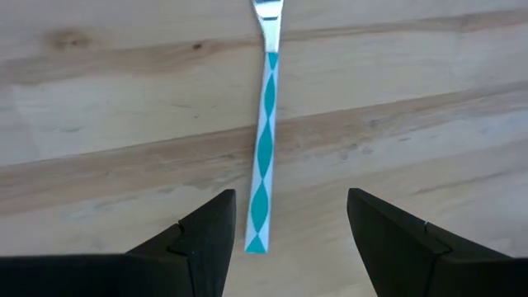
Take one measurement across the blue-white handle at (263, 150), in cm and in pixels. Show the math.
Real size: about 12.1 cm
Endpoints: (256, 252), (270, 52)
Apparent size = sqrt((270 - 256)^2 + (252 - 52)^2) = 200 px
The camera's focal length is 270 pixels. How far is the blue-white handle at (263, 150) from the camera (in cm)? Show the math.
Distance from the camera = focal length * real size / apparent size = 270 * 12.1 / 200 = 16.3 cm
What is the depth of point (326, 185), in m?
0.179
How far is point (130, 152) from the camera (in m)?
0.144
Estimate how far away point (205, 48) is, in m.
0.137
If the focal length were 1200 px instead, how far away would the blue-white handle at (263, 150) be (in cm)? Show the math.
Distance from the camera = focal length * real size / apparent size = 1200 * 12.1 / 200 = 72.6 cm
